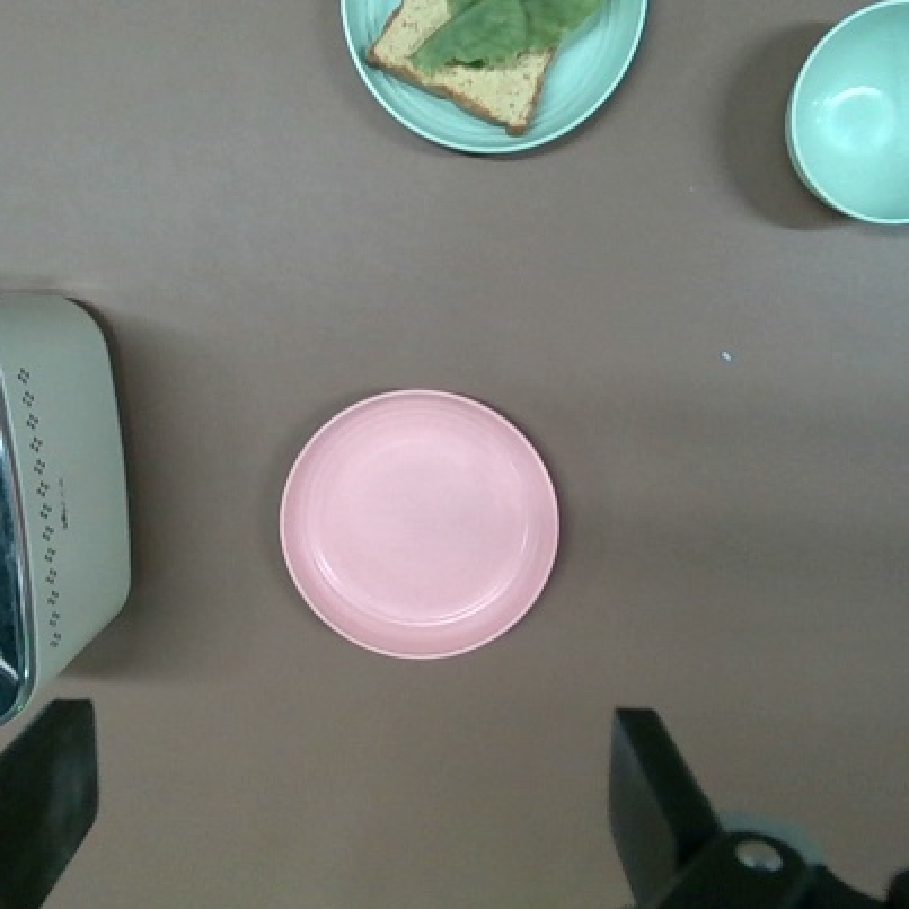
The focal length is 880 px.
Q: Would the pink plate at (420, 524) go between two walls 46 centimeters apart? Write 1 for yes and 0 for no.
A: 1
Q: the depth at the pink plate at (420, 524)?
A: about 641 millimeters
